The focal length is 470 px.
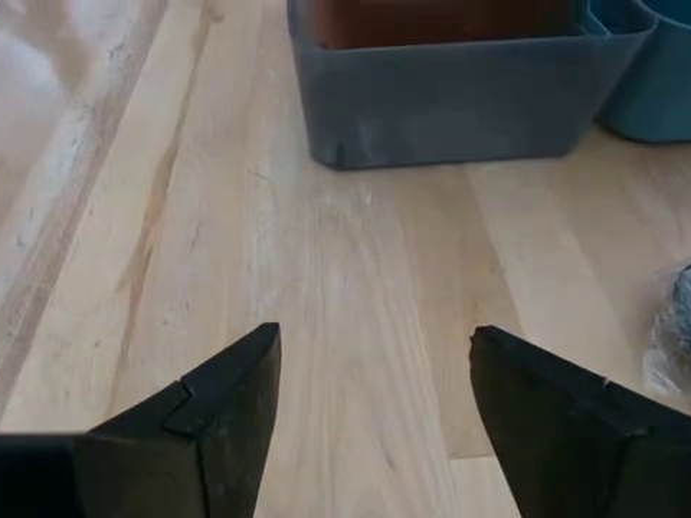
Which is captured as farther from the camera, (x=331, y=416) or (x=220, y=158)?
(x=220, y=158)

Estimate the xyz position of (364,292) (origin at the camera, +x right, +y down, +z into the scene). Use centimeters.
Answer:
(1.0, 1.7, 23.5)

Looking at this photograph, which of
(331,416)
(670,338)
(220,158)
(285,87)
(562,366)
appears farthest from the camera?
(285,87)

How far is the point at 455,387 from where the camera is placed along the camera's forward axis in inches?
8.03

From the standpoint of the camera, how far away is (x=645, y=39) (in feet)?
0.800

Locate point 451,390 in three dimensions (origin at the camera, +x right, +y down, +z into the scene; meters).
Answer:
(0.046, 0.057, 0.203)

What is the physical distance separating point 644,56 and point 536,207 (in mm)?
103

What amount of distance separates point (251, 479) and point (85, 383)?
15.7cm

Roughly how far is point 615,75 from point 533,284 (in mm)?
124

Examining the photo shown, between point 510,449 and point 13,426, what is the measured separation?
202mm

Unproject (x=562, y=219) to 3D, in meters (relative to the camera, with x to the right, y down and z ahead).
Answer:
(0.123, -0.023, 0.269)

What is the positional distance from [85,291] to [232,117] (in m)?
0.162

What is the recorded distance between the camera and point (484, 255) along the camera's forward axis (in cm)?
25.2

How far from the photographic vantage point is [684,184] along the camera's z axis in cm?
28.8

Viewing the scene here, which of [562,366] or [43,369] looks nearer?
[562,366]

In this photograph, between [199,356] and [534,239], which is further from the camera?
[534,239]

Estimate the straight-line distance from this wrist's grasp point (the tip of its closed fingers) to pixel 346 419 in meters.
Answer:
0.098

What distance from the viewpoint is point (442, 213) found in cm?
27.1

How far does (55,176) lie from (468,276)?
0.262 meters

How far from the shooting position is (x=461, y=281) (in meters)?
0.240

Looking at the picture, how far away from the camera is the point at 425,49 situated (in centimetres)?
23.1

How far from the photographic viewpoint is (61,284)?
236mm

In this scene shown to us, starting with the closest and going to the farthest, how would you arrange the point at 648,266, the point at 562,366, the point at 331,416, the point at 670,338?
1. the point at 562,366
2. the point at 331,416
3. the point at 670,338
4. the point at 648,266

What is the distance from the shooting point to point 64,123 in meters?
0.327

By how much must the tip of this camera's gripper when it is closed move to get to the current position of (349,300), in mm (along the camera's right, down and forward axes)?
(-5, 1, 123)

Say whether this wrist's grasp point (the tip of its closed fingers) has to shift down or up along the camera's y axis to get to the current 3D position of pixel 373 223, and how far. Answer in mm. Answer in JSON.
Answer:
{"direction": "up", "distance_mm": 39}

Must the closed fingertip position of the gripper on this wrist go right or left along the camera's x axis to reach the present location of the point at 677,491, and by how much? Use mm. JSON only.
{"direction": "right", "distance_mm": 29}
